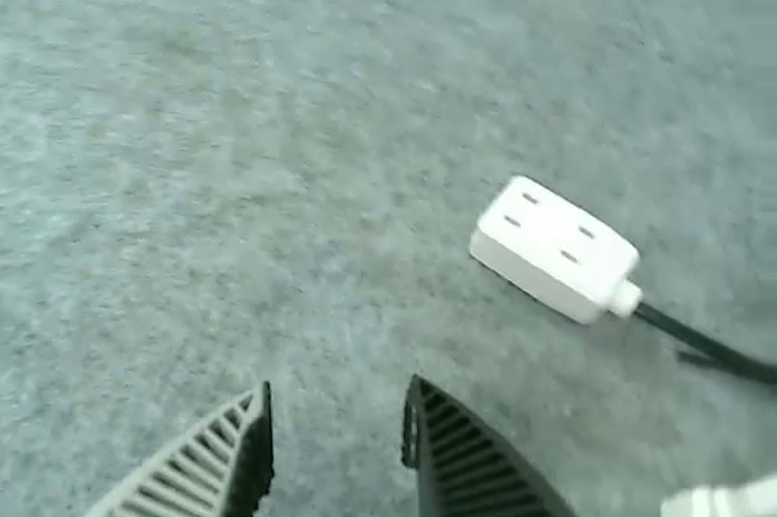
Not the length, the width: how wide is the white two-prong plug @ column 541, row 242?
3.4 centimeters.
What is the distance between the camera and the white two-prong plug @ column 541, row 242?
20.6 centimeters.
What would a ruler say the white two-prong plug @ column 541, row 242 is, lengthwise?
5.8 centimeters.
